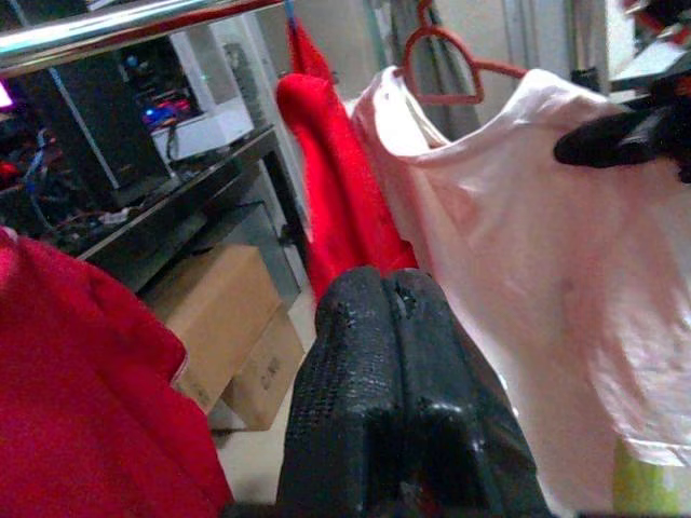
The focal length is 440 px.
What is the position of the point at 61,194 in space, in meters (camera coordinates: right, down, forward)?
(-0.540, -0.120, 0.818)

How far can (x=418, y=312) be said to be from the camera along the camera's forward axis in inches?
2.85

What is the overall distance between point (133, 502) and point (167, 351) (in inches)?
4.88

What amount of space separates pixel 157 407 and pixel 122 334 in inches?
2.70

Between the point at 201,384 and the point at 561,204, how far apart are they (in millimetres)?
929

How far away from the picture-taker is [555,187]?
0.966ft

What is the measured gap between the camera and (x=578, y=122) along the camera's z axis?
10.21 inches

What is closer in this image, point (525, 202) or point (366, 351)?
point (366, 351)

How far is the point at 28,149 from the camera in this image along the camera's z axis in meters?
0.899

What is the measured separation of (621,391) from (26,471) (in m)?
0.399

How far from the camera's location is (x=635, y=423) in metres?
0.323

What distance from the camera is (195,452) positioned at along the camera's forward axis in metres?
0.396

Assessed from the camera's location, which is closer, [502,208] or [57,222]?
[502,208]

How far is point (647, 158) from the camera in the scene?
221mm

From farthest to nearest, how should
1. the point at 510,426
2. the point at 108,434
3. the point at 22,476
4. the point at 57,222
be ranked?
the point at 57,222 > the point at 108,434 > the point at 22,476 > the point at 510,426

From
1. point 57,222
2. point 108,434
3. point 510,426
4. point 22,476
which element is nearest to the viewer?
point 510,426

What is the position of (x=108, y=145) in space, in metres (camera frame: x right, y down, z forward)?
(-0.466, -0.221, 0.847)

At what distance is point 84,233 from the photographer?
2.612ft

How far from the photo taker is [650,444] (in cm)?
32.8

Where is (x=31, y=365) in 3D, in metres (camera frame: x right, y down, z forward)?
(-0.204, 0.069, 0.281)

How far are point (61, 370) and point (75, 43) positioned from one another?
210mm

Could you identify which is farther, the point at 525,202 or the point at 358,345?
the point at 525,202

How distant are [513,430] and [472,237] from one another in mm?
293
